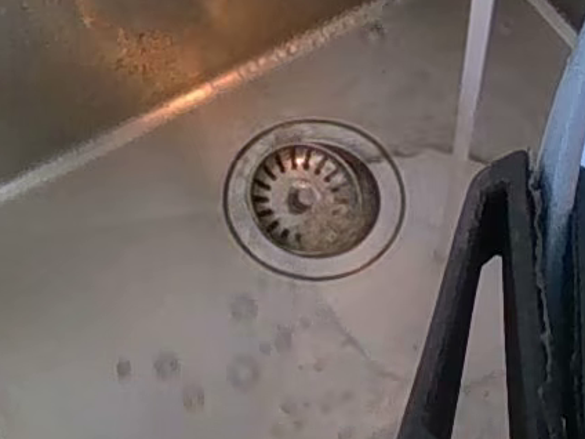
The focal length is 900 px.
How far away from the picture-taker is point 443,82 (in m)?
0.653

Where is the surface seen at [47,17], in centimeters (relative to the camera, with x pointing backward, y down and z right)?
(-52.6, -11.2, -13.2)

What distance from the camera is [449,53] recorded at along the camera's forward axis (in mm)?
664

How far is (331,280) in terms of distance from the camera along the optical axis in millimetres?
591

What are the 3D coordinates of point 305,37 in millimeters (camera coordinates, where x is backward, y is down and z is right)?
(-665, -132, 11)

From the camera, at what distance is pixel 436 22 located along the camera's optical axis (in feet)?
2.215

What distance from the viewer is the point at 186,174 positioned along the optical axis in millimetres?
630

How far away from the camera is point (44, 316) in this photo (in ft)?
1.932

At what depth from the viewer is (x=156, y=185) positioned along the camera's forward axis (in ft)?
2.057

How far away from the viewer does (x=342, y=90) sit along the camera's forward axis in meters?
0.655

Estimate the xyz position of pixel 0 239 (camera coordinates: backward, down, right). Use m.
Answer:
(-0.610, 0.013, -0.182)

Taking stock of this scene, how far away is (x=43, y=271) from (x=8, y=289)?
0.023 m

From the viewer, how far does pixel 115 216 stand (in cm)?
61.8
